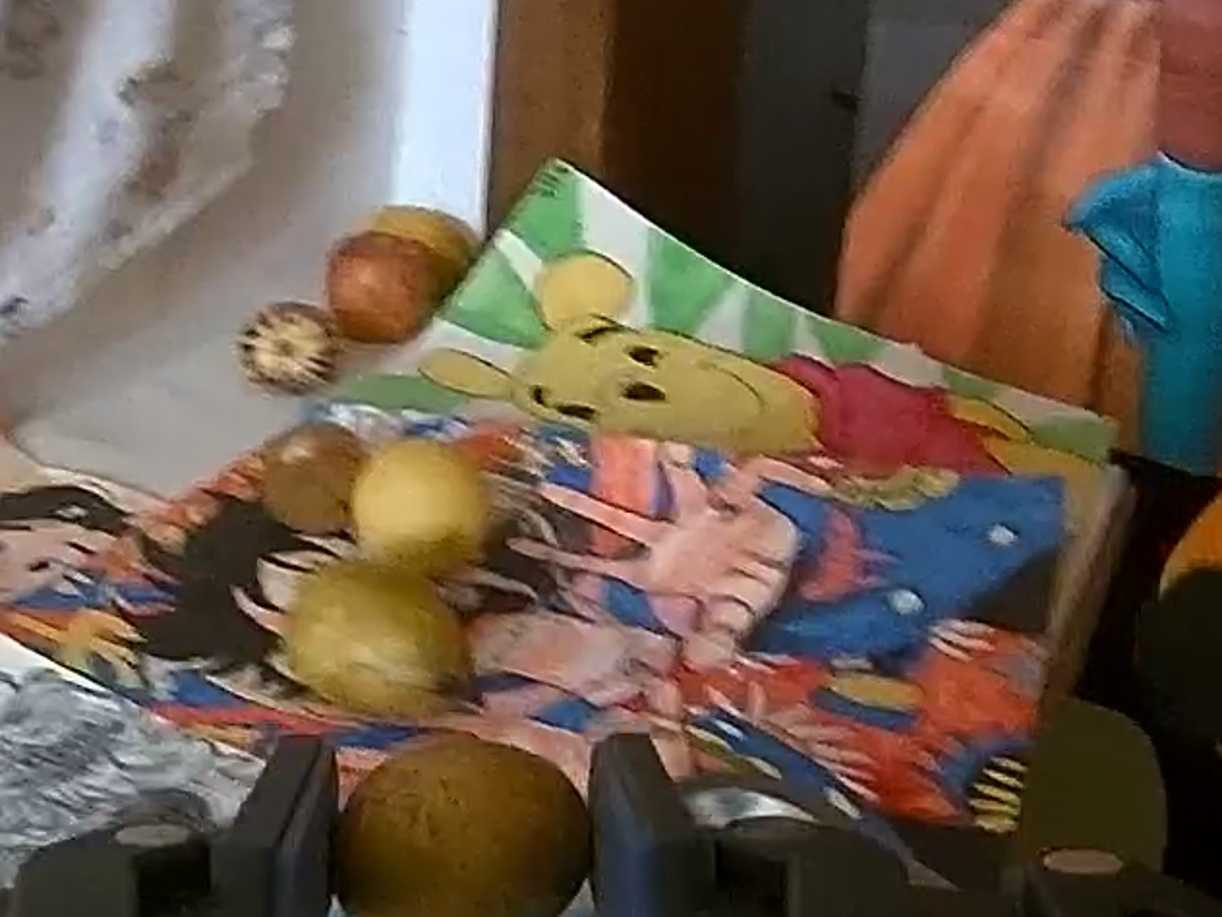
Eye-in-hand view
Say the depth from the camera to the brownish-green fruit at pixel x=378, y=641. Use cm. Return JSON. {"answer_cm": 46.7}
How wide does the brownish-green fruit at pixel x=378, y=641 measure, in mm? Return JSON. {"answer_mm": 63}
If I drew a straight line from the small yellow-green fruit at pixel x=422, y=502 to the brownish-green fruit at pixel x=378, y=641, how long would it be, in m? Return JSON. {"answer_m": 0.108}
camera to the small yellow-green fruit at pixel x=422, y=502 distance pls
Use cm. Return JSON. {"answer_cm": 56.6}
